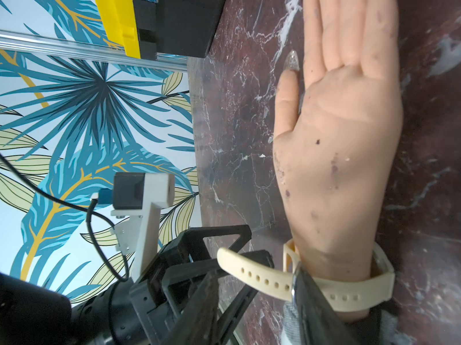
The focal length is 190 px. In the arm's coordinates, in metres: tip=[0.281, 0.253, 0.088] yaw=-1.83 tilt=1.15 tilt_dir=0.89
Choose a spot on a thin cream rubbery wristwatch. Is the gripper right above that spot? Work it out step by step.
Thin cream rubbery wristwatch: at (355, 296)
Going straight down, the gripper lands at: (310, 264)
Gap right in the image: about 0.021 m
Gap up in the image: about -0.008 m
Image right, in the arm's axes = (cos(yaw), sin(yaw)) = (cos(-1.83), sin(-1.83)) = (-0.256, -0.967)
Image up, in the arm's axes = (-sin(yaw), cos(yaw)) = (0.967, -0.256)
Move = gap right * image right + gap up * image up = 0.021 * (-0.256, -0.967) + (-0.008) * (0.967, -0.256) = (-0.013, -0.018) m
New position = tip + move = (0.281, 0.253) + (-0.013, -0.018) = (0.268, 0.235) m
Distance to move = sqrt((-0.013)^2 + (-0.018)^2) = 0.022 m
Lined up (within 0.02 m)? 0.022 >= 0.02, so no
